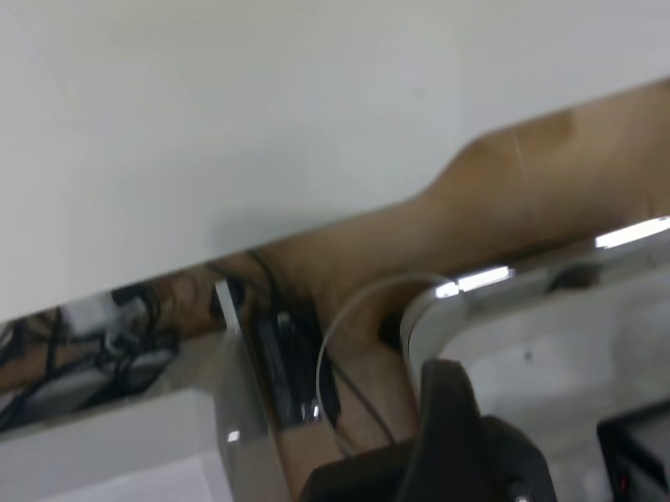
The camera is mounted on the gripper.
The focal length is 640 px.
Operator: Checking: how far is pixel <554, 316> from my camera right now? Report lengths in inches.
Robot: Looks like 33 in.
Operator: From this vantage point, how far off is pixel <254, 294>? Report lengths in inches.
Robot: Close to 47 in.
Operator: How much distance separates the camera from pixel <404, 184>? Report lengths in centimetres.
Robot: Maybe 41 cm.
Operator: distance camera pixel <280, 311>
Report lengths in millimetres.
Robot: That's 1206 mm.
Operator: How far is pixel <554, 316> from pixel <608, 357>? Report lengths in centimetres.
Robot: Somewhere around 9 cm.
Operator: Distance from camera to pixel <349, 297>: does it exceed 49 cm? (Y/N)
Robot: Y.
